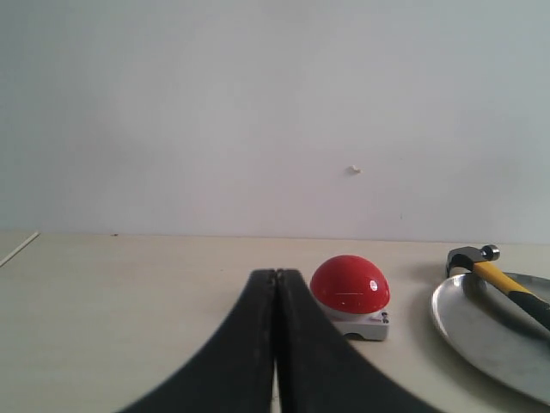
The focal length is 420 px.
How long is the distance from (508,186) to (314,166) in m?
0.295

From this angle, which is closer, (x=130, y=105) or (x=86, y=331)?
(x=86, y=331)

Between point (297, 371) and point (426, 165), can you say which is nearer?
point (297, 371)

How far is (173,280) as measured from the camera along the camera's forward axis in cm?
56.5

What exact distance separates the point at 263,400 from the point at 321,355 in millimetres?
16

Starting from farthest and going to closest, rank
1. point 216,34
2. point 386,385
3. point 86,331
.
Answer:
point 216,34 → point 86,331 → point 386,385

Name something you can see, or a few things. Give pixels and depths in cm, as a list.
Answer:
- plate (481, 331): 47.7 cm
- red button (348, 285): 45.1 cm

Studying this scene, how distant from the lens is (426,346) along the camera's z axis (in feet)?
1.493

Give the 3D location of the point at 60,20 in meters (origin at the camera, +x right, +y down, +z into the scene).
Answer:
(-0.269, -0.211, 0.541)

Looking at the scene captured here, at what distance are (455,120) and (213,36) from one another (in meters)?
0.352

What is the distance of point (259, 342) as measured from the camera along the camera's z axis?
0.079 meters

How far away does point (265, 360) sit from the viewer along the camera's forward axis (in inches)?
2.94

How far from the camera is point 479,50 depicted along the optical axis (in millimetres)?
560

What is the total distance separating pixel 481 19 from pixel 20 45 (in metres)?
0.593

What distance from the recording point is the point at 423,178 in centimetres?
63.8

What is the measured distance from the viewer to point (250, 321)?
0.087 metres

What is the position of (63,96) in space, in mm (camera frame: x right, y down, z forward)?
(-287, -124, 583)

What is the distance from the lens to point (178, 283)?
1.826 ft
